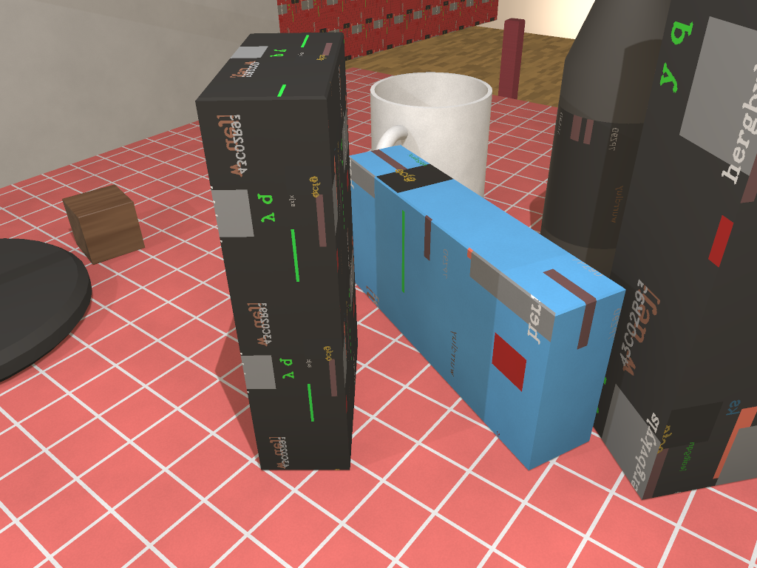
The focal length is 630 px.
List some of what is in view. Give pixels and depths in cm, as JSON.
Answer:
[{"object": "box", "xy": [485, 302], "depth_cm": 27.7}]

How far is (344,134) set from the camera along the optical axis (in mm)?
268

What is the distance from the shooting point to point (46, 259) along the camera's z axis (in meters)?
0.41

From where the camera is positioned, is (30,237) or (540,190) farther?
(540,190)

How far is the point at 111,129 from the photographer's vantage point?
772mm

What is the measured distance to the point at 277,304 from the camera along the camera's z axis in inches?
9.24

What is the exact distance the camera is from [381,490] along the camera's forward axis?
276mm

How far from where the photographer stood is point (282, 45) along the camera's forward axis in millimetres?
248

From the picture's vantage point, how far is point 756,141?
18.2cm

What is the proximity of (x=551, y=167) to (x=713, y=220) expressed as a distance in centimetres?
17.3

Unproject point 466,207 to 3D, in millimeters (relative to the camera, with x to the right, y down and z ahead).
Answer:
(43, -38, 310)

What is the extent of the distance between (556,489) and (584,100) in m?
0.20

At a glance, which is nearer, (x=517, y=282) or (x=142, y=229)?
(x=517, y=282)

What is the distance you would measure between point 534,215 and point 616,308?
0.25 meters

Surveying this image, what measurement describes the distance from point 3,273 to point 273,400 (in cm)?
24.3

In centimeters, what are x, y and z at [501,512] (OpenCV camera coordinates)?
(5.2, 9.6, 26.6)

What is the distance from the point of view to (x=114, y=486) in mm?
281

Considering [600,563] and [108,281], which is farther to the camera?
[108,281]
